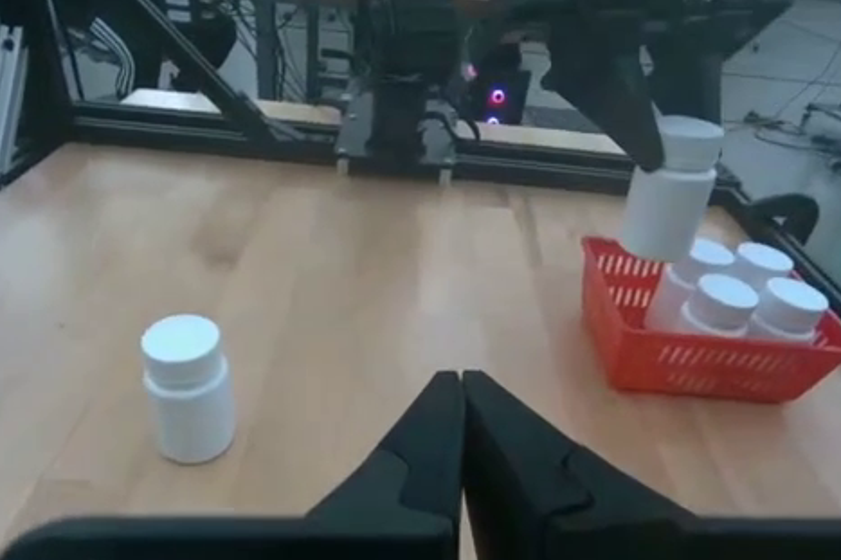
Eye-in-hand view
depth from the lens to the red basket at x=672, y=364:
36.2 centimetres
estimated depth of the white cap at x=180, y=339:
28.0 centimetres
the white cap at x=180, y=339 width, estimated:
3.4 centimetres
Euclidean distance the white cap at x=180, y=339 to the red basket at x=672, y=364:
28.5 centimetres
